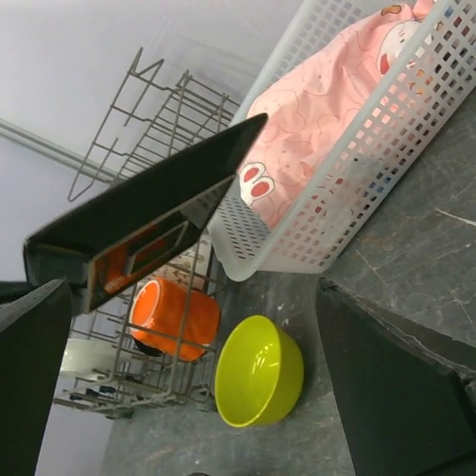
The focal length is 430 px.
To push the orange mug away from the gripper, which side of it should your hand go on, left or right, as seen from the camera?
right
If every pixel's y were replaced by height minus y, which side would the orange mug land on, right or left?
left
